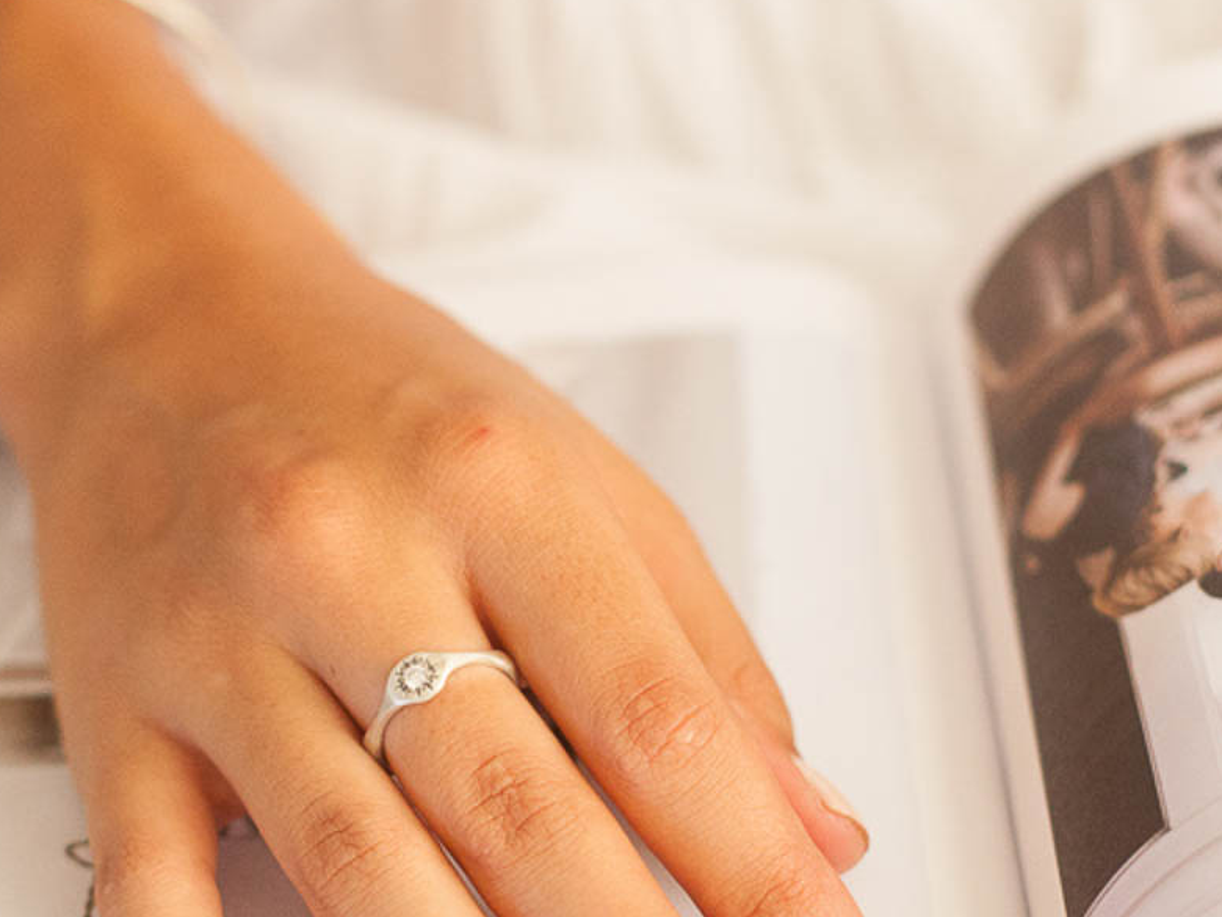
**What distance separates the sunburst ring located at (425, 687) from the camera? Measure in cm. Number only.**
37.1

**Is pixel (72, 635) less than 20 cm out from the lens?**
no

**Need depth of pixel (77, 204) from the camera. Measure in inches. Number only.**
17.5

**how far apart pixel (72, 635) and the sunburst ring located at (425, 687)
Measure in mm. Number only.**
55

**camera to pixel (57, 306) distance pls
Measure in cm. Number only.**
43.6

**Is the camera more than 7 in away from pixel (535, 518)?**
yes

